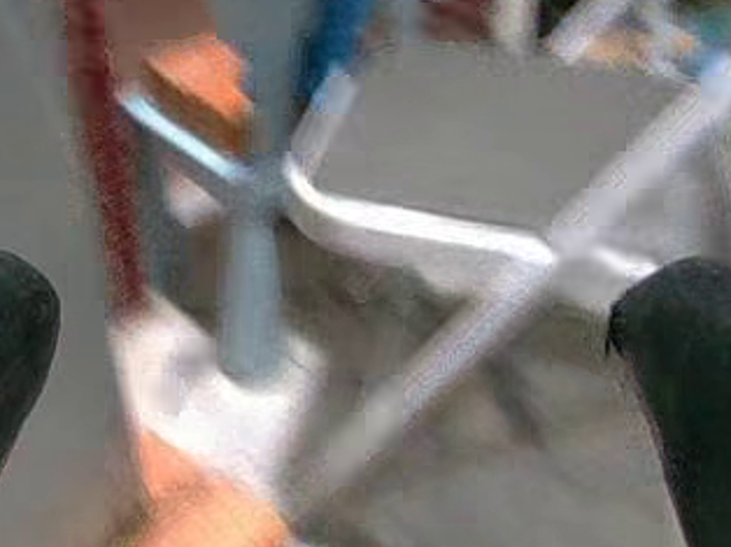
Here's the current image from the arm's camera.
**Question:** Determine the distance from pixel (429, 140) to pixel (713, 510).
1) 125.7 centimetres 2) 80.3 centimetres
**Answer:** 2

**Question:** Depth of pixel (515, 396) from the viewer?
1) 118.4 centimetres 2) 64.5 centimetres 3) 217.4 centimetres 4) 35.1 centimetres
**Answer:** 1

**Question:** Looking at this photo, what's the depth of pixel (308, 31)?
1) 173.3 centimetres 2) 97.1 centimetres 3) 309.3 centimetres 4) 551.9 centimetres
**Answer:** 2

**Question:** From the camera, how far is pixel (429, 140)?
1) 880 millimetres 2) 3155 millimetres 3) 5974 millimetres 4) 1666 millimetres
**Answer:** 1

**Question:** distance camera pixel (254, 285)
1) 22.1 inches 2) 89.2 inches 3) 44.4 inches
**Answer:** 3

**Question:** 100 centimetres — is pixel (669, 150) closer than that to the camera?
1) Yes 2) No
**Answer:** 1

